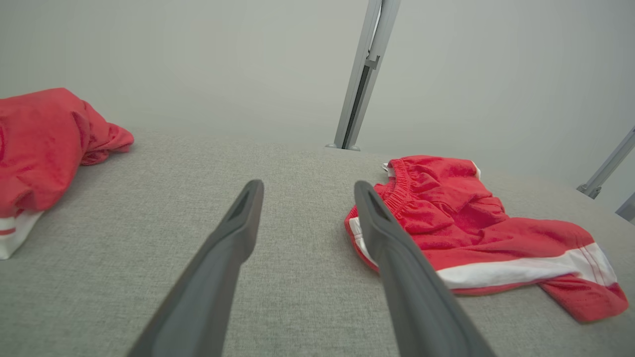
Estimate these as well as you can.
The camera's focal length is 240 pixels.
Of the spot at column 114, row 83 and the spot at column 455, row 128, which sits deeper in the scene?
the spot at column 455, row 128
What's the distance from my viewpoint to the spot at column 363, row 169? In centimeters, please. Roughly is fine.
37cm
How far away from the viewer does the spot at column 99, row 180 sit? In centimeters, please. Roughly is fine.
25cm
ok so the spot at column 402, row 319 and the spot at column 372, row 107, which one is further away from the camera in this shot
the spot at column 372, row 107
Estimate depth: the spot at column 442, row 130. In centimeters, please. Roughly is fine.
76cm
